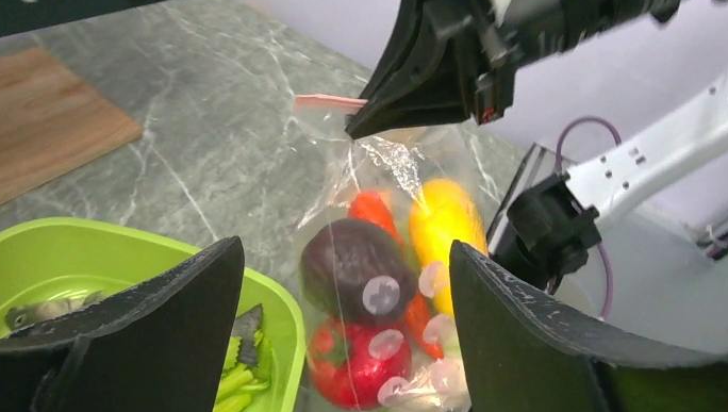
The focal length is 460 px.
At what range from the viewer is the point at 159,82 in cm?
65.3

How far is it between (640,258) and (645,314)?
96mm

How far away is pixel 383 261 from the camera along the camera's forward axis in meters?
0.317

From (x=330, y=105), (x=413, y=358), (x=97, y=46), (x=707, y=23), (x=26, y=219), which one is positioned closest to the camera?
(x=330, y=105)

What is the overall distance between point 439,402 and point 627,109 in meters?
0.537

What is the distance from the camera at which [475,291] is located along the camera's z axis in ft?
0.379

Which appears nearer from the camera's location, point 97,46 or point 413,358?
point 413,358

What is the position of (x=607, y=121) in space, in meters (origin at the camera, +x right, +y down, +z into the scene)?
(0.365, -0.126, 0.682)

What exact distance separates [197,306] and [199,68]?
66.6cm

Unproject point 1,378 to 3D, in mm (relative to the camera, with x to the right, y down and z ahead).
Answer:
(-40, 19, 51)

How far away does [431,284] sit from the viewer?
0.325m

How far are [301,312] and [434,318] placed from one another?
111 millimetres

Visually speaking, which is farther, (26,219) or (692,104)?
(26,219)

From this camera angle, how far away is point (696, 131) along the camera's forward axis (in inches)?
15.87

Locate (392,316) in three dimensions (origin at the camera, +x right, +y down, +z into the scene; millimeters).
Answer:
(20, 76, 319)

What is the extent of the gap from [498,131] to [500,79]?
21.98 inches

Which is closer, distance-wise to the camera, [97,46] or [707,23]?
[707,23]

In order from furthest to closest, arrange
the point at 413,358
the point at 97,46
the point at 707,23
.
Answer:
the point at 97,46 → the point at 707,23 → the point at 413,358

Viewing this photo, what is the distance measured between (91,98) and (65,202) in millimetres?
167

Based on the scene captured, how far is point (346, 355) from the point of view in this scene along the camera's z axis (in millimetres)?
331

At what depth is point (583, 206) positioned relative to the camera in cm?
43.7

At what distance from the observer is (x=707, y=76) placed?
0.583 meters

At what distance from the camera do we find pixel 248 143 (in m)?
0.615
